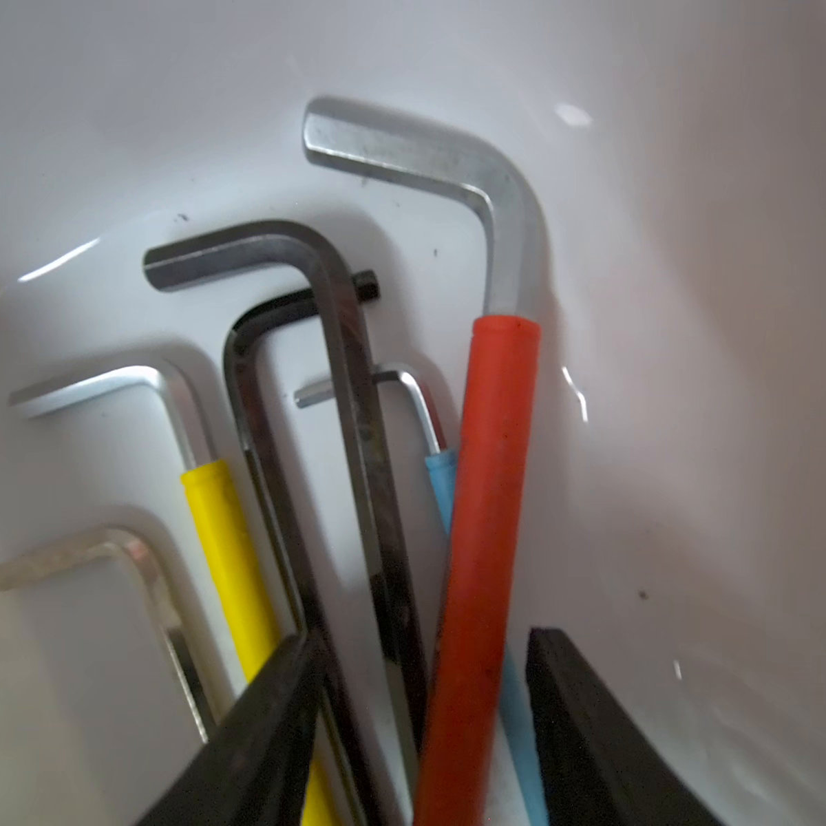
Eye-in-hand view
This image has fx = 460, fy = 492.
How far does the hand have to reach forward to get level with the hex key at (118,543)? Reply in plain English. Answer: I'd say 0.7in.
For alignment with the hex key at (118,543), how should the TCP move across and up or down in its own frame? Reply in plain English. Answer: You'd go 2.6in left and 0.7in up.
